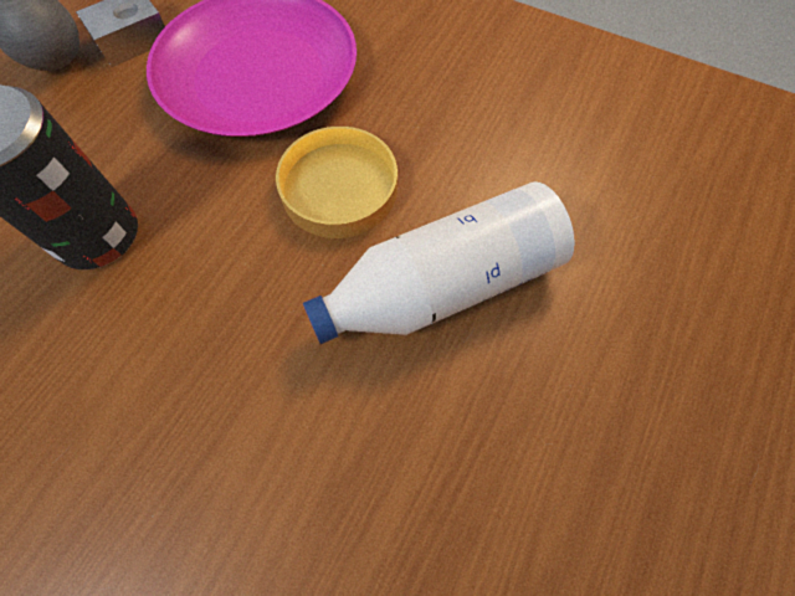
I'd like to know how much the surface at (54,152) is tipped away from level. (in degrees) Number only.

90

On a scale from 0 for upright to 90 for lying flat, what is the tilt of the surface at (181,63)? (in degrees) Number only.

63

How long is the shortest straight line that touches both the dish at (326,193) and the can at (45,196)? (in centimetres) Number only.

11.4

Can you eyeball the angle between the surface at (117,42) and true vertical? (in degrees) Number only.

0

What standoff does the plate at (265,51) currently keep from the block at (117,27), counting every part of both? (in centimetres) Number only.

0.9

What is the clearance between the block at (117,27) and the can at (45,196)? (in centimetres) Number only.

15.6

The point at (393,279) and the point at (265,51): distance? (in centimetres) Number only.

30.8

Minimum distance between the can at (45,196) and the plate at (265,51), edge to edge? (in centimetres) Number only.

7.9

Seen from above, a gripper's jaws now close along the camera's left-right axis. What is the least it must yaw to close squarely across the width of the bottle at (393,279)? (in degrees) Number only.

66

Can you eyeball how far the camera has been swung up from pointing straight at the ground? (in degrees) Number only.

24

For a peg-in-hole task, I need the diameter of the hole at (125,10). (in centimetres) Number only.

2.3

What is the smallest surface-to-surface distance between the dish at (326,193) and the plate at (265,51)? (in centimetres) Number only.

1.3

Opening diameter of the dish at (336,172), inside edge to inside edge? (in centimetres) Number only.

9.2

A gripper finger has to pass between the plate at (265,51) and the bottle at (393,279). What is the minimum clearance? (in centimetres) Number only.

14.5

